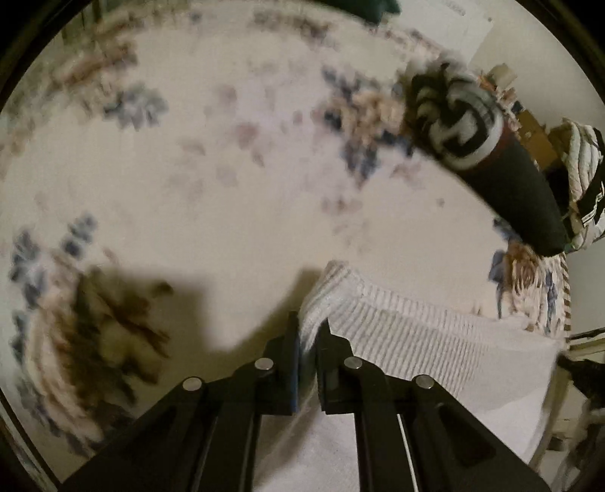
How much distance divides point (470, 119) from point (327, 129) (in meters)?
0.152

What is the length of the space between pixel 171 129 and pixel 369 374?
0.686 feet

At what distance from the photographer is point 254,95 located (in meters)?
0.175

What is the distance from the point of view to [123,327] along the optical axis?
103 mm

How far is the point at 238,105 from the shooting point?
0.547ft

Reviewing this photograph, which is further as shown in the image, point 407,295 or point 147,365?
point 407,295

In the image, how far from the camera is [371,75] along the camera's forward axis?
24.4cm

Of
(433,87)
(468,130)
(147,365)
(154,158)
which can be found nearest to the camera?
(147,365)

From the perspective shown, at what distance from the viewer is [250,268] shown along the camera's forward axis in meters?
0.133

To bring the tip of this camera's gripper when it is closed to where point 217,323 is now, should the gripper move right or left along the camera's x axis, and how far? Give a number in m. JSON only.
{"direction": "left", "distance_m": 0.049}

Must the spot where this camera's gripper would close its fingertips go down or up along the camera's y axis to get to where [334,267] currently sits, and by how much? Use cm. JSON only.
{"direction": "up", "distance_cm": 2.9}

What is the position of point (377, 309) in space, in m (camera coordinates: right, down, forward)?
(0.046, 0.033, 0.140)

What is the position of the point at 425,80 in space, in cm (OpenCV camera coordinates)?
(17.1, -25.2, 22.3)

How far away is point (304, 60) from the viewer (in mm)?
215

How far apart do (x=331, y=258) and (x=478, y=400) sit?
18.6 cm

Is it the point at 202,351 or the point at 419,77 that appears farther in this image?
the point at 419,77

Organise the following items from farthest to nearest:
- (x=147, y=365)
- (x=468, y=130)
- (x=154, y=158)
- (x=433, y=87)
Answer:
(x=433, y=87), (x=468, y=130), (x=154, y=158), (x=147, y=365)

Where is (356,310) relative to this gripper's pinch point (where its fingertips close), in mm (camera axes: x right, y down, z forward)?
(31, -3, 5)

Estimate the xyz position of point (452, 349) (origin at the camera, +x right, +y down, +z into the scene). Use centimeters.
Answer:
(11.0, 6.9, 13.8)

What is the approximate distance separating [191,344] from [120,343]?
0.163ft

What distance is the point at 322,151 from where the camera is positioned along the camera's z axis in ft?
0.562

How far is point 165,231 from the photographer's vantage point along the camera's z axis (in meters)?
0.125

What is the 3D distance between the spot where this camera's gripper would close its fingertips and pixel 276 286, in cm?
2.4

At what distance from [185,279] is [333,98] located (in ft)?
0.711

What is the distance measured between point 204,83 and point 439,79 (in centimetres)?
28.8

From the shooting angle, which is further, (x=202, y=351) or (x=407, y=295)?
(x=407, y=295)

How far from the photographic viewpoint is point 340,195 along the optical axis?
6.40 inches
